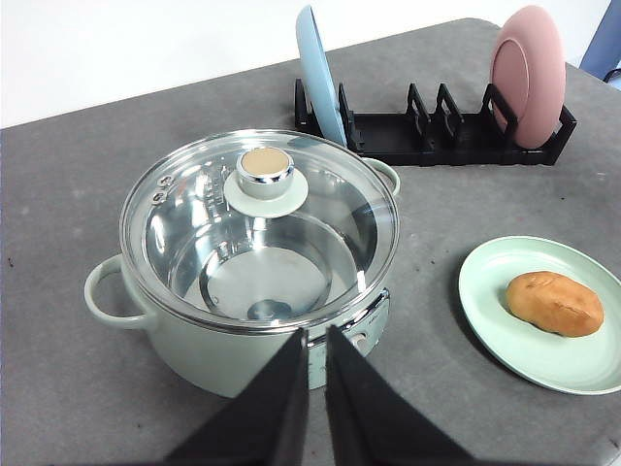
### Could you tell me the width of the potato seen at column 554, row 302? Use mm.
63 millimeters

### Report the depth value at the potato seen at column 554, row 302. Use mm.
461 millimeters

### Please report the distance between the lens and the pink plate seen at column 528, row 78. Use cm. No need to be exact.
60 centimeters

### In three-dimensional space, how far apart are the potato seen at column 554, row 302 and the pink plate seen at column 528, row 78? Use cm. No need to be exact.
32 centimeters

